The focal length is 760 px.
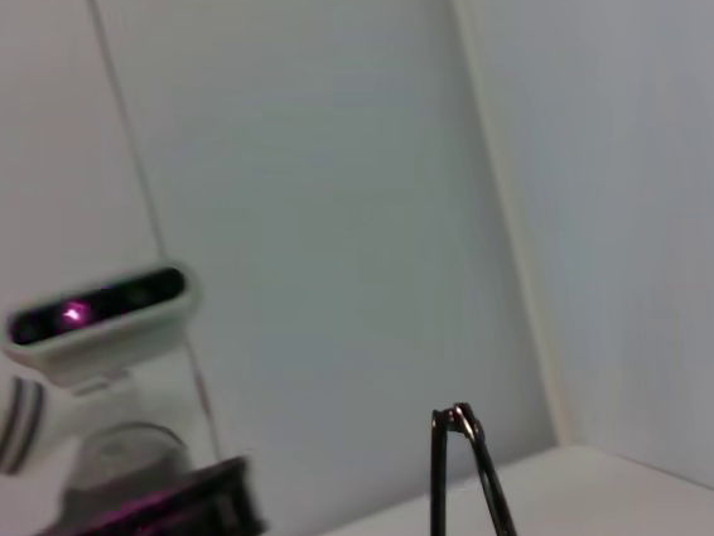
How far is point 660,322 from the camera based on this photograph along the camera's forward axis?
69.3 centimetres

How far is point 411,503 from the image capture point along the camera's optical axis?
0.830 metres

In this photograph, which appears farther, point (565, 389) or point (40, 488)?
point (565, 389)

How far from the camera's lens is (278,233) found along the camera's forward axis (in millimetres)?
786

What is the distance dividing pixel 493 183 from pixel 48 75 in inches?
18.65

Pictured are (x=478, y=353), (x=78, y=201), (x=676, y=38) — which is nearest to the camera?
(x=676, y=38)

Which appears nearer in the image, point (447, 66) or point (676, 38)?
point (676, 38)

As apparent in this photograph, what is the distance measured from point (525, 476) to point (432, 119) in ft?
1.316

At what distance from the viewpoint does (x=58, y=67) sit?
71.6 cm

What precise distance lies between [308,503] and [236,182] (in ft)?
1.130

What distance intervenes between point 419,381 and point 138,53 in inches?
17.52

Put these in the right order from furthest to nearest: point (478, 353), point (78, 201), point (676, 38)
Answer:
point (478, 353)
point (78, 201)
point (676, 38)

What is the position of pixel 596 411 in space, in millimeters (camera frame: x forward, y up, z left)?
(844, -158, -262)

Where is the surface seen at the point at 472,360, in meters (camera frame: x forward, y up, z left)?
(0.862, -0.104, -0.130)

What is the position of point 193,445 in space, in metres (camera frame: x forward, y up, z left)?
(0.768, -0.179, 0.164)

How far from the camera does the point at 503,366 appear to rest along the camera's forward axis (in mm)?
874

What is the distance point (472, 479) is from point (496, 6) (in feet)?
1.682

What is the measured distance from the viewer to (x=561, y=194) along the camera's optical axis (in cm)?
78.3

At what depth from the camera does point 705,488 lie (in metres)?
0.698

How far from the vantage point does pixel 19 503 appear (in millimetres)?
723

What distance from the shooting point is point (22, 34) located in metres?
0.706

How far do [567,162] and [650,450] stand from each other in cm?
30.0

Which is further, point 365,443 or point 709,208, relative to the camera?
point 365,443
